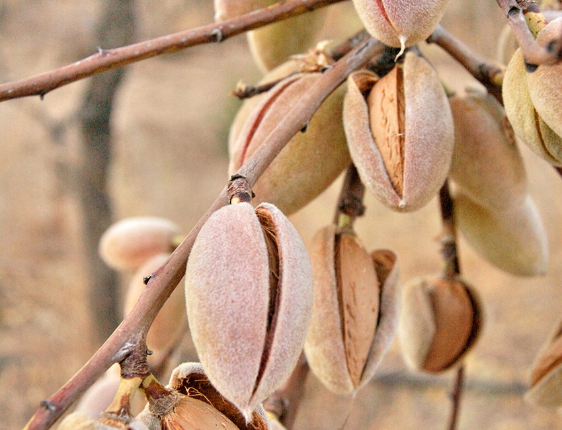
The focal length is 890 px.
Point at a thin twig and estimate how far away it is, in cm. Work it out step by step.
Location: (470, 61)
Edge pixels: (434, 30), (501, 88)
Apparent span = √((501 - 434)² + (88 - 30)²) = 89 px
Actual span ≈ 2.0 cm
Distance from the camera = focal length · actual span / apparent span = 890 · 2.0 / 89 = 20.0 cm
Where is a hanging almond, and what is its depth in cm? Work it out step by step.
Location: (248, 300)
Edge pixels: (246, 203), (248, 413)
Apparent span = √((248 - 246)² + (413 - 203)²) = 210 px
Actual span ≈ 3.6 cm
Distance from the camera = focal length · actual span / apparent span = 890 · 3.6 / 210 = 15.3 cm
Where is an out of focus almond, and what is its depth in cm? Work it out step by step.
Location: (438, 323)
Edge pixels: (425, 370), (449, 280)
Apparent span = √((449 - 425)² + (370 - 280)²) = 93 px
Actual span ≈ 2.5 cm
Distance from the camera = focal length · actual span / apparent span = 890 · 2.5 / 93 = 23.9 cm
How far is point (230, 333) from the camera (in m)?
0.15
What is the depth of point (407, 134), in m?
0.18
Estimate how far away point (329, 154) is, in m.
0.19
